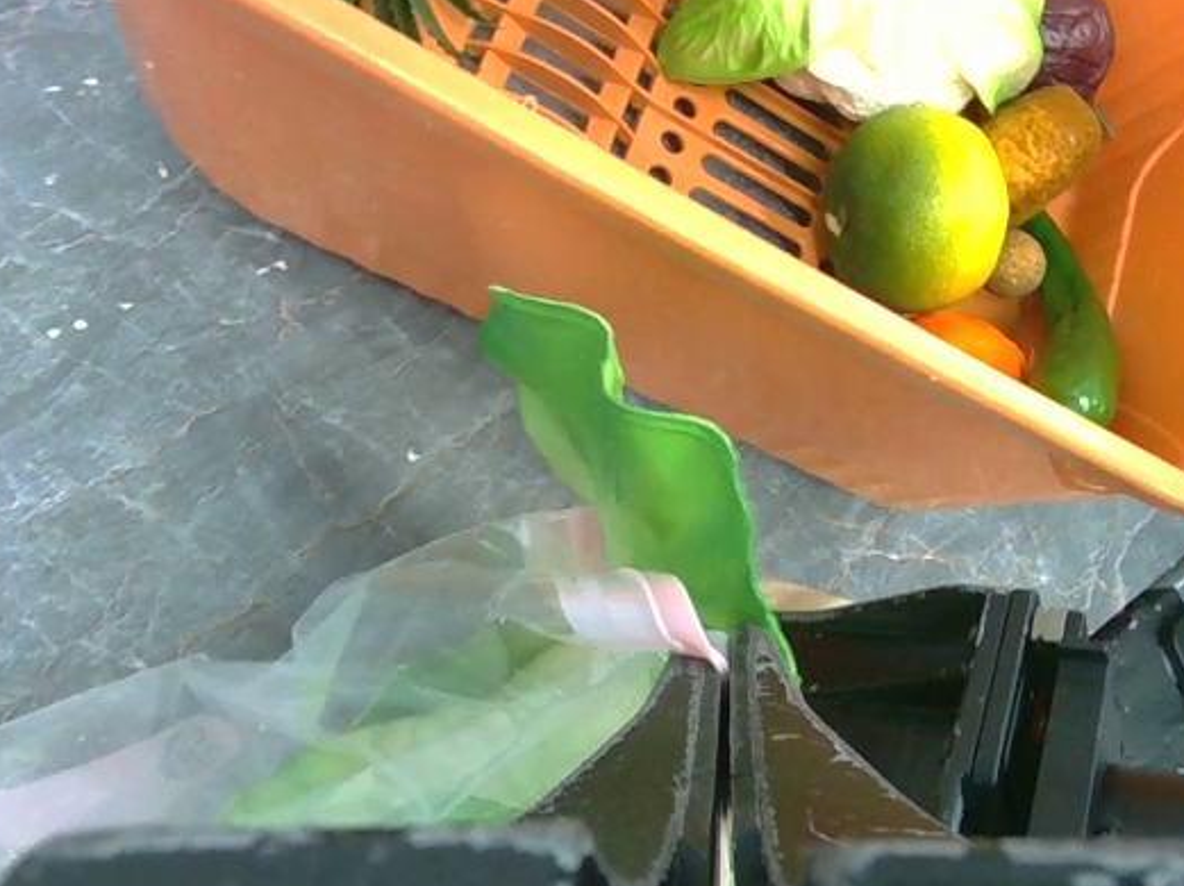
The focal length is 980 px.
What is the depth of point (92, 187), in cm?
29.8
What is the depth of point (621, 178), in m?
0.194
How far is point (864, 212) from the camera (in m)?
0.351
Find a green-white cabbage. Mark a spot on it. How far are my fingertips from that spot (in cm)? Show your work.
Where the fingertips would meet: pixel (727, 648), depth ~ 14.9 cm
Green-white cabbage: pixel (869, 44), depth ~ 34.2 cm
Ahead = object depth - fingertip depth = 34.2 - 14.9 = 19.3 cm
Right of the fingertips ~ 4.7 cm
Down from the fingertips ~ -18.7 cm
Straight-line distance = sqrt(ahead**2 + right**2 + down**2) = sqrt(19.3**2 + 4.7**2 + (-18.7)**2) = 27.3 cm
